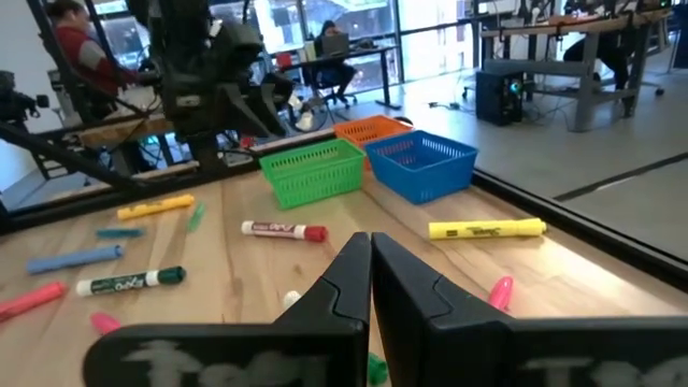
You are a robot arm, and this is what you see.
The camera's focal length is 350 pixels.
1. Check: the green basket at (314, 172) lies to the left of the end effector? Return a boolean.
True
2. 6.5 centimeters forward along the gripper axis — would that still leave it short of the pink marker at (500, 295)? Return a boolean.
True
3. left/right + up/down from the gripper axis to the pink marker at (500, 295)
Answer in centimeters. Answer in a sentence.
To center the pink marker at (500, 295) on the tool axis, the gripper moves 12.4 centimeters to the right and 13.3 centimeters down.
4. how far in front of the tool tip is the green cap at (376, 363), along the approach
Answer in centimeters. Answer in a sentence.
In the gripper's forward direction, the gap from the tips to the green cap at (376, 363) measures 9.1 centimeters.
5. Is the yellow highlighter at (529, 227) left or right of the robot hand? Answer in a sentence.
Relative to my fingers, the yellow highlighter at (529, 227) is on my right.
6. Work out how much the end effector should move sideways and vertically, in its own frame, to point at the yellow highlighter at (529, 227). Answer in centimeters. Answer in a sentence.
In the tool frame, pointing the fingers straight at the yellow highlighter at (529, 227) calls for a shift of 18.7 centimeters to the right and 11.0 centimeters down.
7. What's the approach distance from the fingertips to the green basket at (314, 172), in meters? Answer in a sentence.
The fingertips would draw even with the green basket at (314, 172) after a forward move of 0.389 meters.
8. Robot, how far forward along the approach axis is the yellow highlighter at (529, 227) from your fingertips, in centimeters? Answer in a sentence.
The approach depth from the fingertips to the yellow highlighter at (529, 227) is about 23.5 centimeters.
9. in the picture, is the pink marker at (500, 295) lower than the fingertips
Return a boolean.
True.
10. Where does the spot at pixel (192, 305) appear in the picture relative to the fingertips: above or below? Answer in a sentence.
The spot at pixel (192, 305) appears below the fingertips in the picture.
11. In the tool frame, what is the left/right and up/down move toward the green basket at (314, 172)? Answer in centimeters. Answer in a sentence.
The alignment correction needed for the green basket at (314, 172) in the tool frame is 5.1 centimeters to the left and 9.9 centimeters down.
